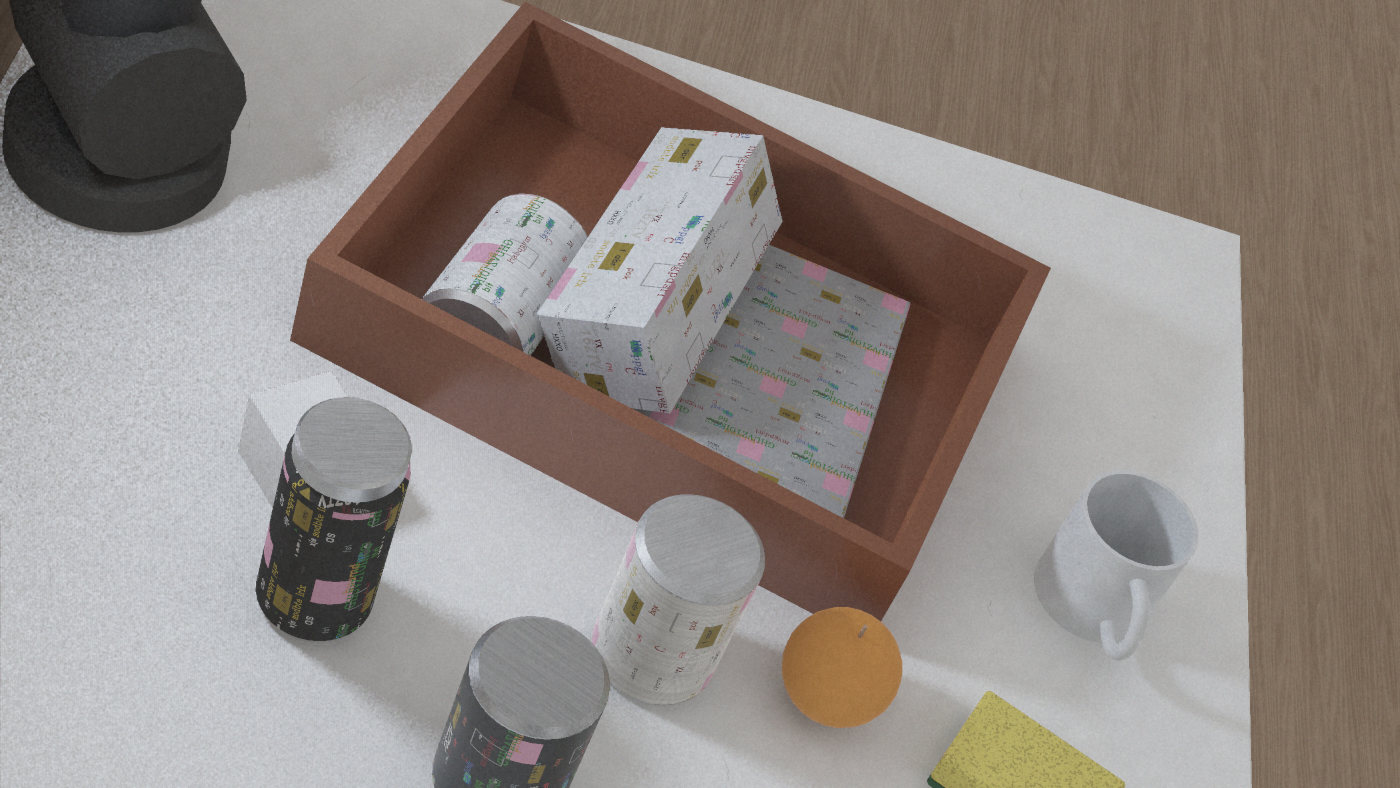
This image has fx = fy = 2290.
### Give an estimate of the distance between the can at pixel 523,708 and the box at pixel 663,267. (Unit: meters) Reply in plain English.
I'd say 0.35 meters.

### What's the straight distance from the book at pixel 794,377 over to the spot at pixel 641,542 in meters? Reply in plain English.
Just about 0.27 meters.

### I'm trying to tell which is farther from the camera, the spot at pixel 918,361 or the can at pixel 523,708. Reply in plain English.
Probably the spot at pixel 918,361.

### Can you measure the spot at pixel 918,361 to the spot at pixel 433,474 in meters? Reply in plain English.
I get 0.36 meters.

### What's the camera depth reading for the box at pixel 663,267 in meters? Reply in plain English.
Its depth is about 1.40 meters.

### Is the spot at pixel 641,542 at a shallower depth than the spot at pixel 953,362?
yes

